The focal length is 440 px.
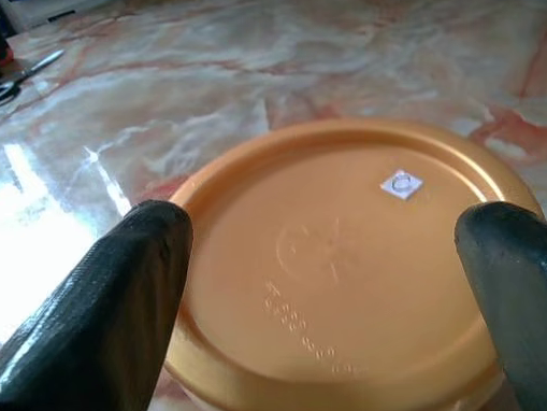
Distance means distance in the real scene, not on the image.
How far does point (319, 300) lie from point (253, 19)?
1.560 ft

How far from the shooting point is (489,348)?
0.305 feet

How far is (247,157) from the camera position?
16.9 centimetres

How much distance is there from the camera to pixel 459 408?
90mm

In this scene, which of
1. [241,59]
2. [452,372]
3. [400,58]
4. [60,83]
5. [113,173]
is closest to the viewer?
[452,372]

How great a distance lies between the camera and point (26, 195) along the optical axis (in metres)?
0.319

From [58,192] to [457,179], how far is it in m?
0.272

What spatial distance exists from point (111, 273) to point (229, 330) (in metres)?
0.055

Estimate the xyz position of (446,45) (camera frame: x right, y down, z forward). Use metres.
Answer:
(0.147, -0.136, 0.361)

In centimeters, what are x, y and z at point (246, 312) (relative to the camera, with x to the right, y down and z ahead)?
(-0.7, 3.0, 12.1)

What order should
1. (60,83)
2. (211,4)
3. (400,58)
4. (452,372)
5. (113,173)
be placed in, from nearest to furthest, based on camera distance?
(452,372) < (113,173) < (400,58) < (60,83) < (211,4)

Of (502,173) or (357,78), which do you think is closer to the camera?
(502,173)

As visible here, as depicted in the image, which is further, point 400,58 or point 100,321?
point 400,58

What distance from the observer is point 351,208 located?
14.4 cm

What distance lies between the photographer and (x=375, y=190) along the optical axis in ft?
0.484

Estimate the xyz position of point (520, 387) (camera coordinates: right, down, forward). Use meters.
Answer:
(0.043, 0.032, 0.074)

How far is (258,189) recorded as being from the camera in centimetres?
16.1

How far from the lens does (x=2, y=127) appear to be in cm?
43.1

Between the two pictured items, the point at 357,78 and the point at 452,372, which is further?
the point at 357,78

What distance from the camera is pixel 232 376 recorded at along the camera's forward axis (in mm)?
102

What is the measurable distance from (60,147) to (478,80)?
33.3 cm

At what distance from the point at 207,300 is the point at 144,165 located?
0.209 m

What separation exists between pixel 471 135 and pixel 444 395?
0.207 m
